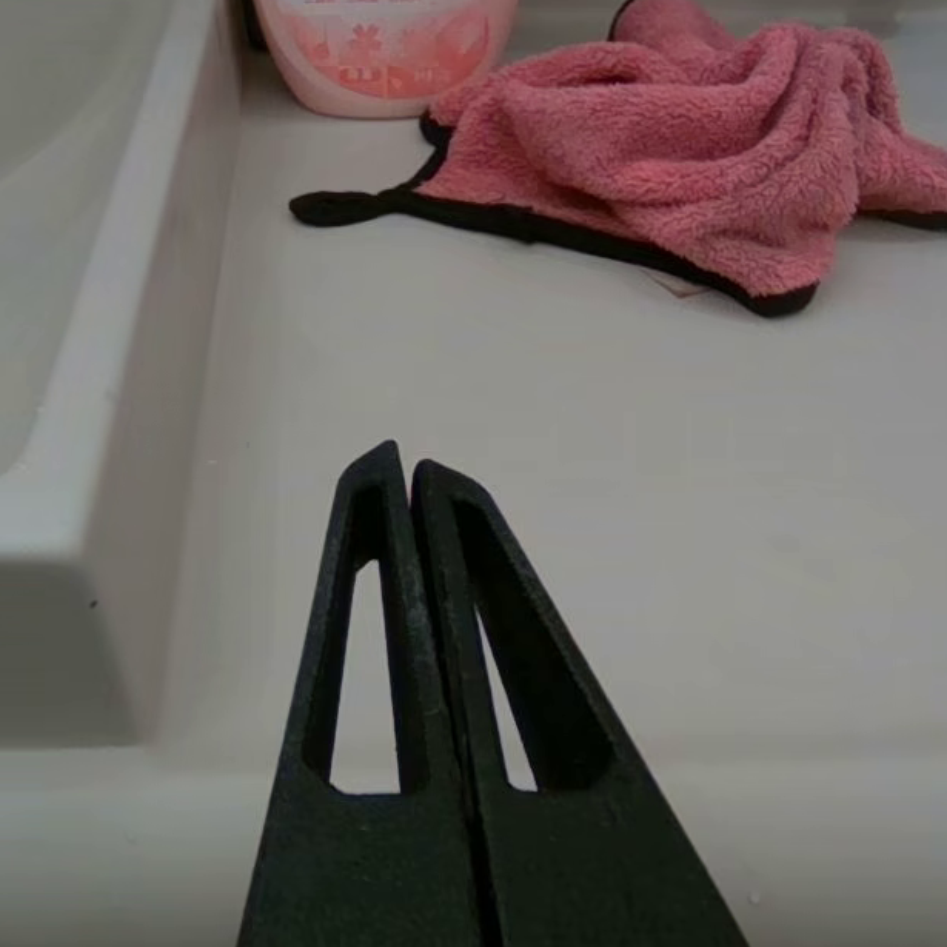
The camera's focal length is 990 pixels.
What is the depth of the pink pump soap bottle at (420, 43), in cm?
39.7
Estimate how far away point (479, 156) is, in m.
0.36
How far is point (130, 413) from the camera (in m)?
0.20
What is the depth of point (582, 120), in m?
0.31
